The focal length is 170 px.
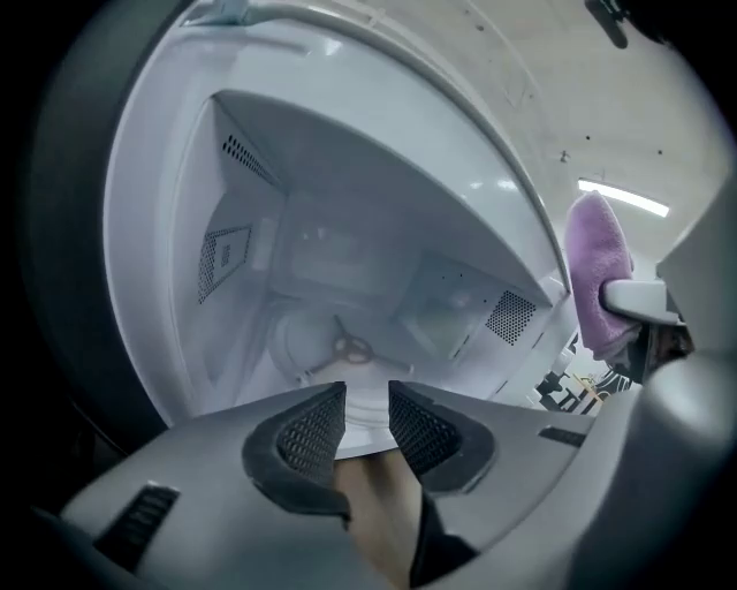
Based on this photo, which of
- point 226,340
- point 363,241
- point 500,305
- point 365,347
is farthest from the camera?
point 363,241

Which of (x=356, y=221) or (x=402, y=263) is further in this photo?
(x=402, y=263)

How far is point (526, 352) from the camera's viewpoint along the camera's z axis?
15.9cm

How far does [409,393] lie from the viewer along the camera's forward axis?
0.083 meters

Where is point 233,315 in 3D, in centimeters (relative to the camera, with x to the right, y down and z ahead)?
(-14.5, 1.8, 16.0)

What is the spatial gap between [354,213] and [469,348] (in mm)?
276

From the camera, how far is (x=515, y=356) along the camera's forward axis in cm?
17.0

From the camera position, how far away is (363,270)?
1.125ft

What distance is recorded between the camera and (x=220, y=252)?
121 mm

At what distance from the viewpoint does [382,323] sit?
0.354 metres

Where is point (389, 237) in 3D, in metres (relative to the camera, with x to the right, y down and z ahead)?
(0.041, -0.113, 0.315)

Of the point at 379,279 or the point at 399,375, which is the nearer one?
the point at 399,375

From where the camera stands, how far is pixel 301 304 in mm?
304

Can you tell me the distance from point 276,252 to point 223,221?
16.6cm

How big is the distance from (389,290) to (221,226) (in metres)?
0.320

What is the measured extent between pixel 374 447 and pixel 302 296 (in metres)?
0.272

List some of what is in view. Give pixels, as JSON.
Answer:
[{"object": "glass turntable plate", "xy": [308, 340]}]

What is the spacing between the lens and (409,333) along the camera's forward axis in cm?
34.0
